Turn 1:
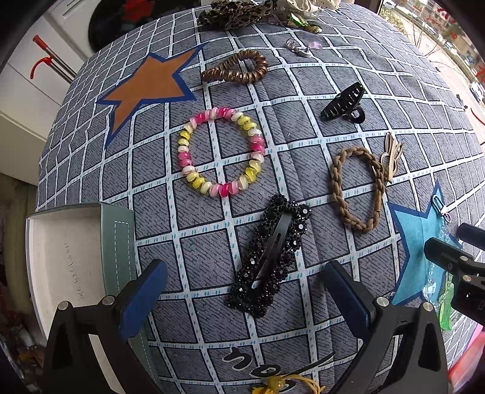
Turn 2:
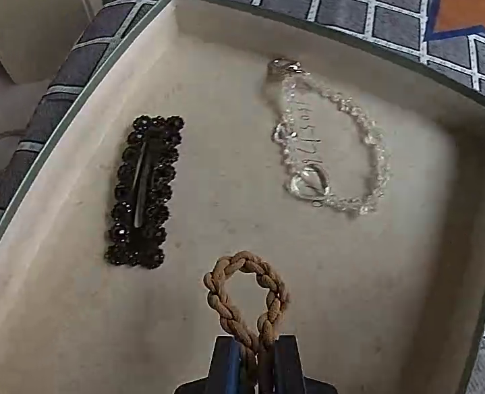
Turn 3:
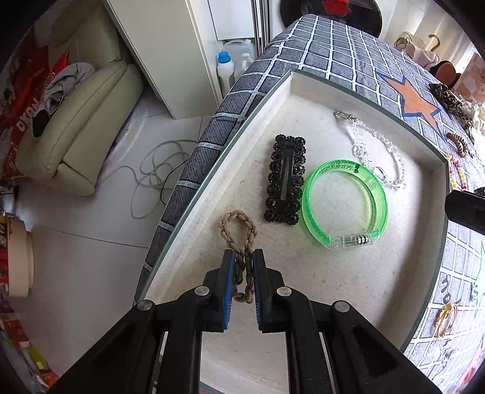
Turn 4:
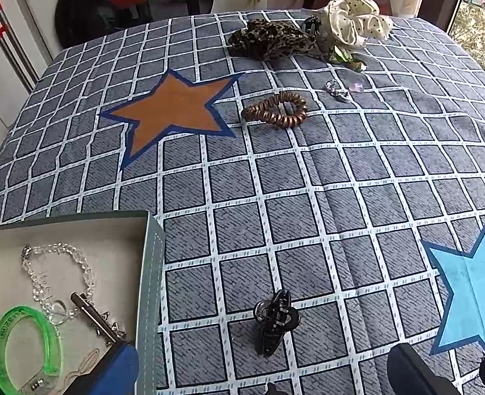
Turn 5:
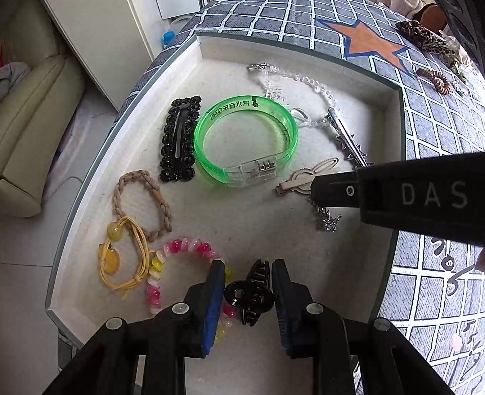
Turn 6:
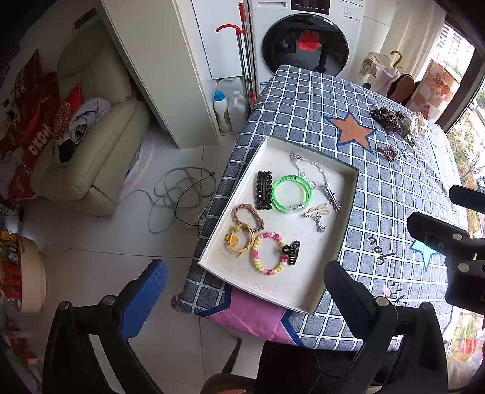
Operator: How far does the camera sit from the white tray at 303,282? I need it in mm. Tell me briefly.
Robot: I'd estimate 294 mm.
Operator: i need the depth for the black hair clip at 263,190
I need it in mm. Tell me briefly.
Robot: I'd say 353 mm.
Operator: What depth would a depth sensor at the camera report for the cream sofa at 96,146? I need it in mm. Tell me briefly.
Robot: The camera is 585 mm from the cream sofa at 96,146.
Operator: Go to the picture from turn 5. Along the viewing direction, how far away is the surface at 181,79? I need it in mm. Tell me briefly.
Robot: Around 197 mm.
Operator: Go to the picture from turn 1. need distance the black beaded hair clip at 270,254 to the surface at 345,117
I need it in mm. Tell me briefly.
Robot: It comes to 124 mm.
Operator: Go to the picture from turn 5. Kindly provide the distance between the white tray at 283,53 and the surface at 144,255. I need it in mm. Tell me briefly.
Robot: Roughly 208 mm in a straight line.
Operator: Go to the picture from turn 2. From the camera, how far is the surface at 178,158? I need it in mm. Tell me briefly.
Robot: Somewhere near 211 mm.
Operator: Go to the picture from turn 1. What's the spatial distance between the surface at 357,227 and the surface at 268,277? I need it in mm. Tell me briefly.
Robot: Roughly 67 mm.
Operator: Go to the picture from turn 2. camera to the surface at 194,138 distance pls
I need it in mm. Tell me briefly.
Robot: Roughly 217 mm.
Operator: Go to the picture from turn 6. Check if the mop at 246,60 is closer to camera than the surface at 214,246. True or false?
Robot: false
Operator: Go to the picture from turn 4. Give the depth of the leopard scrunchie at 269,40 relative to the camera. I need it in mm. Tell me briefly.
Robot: Looks like 317 mm.
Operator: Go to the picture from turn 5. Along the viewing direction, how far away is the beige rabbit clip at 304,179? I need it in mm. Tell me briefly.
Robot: 152 mm, roughly.
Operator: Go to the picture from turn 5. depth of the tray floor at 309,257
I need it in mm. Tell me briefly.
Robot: The camera is 139 mm from the tray floor at 309,257.
